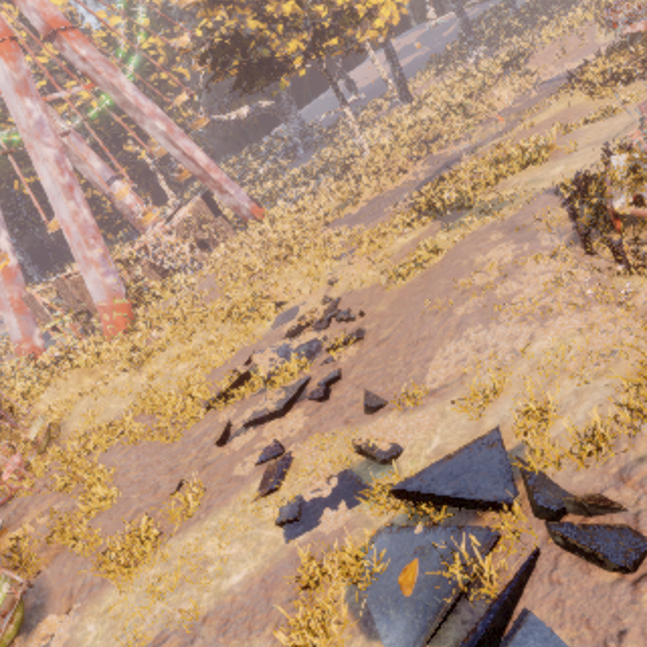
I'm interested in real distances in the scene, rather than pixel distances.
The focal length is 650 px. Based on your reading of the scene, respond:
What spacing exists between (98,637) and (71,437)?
1189 cm

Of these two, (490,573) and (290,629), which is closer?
(490,573)

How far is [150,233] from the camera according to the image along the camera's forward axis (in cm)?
4654

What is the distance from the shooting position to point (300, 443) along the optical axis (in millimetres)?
13134

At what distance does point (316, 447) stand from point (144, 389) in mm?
12993

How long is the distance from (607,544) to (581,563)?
0.37 metres

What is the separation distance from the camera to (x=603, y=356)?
943cm

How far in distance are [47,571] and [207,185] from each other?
34.3 m

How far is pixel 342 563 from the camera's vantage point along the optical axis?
9000mm

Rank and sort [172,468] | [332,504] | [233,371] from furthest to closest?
[233,371], [172,468], [332,504]

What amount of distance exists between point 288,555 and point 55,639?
4.88 m

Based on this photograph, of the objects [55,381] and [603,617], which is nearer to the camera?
[603,617]

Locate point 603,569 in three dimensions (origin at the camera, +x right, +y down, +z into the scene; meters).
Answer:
(3.02, 2.65, 6.52)

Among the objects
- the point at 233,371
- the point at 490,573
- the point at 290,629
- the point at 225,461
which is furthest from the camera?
the point at 233,371

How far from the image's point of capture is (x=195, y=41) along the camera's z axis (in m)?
76.8

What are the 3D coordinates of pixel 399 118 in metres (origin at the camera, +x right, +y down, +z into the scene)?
(6.52, -16.87, 53.82)

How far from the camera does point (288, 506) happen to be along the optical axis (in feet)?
36.4

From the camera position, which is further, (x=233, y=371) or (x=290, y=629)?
(x=233, y=371)

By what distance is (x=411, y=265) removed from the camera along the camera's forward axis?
1992 cm

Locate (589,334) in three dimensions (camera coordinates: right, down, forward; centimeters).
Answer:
(440, 19, 1016)

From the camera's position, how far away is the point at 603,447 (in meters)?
7.81

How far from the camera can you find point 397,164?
4071 cm

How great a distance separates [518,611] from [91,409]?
21.3 meters
